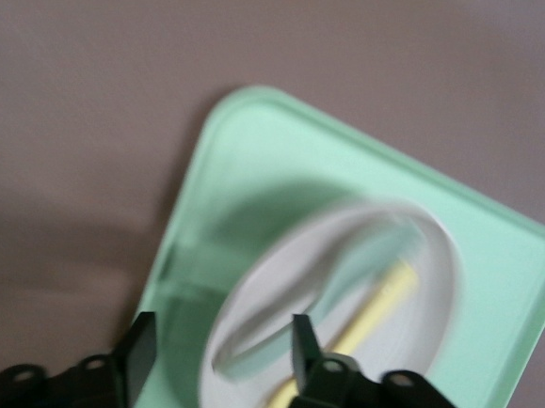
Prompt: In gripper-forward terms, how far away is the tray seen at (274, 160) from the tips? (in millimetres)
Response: 54 mm

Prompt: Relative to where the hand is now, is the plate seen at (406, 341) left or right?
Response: right

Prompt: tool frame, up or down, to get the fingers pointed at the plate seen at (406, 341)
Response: down

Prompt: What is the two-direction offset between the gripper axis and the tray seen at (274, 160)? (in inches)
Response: 1.0 in right, then 3.3 in up

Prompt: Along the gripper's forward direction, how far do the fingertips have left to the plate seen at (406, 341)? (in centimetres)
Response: 7.7 cm

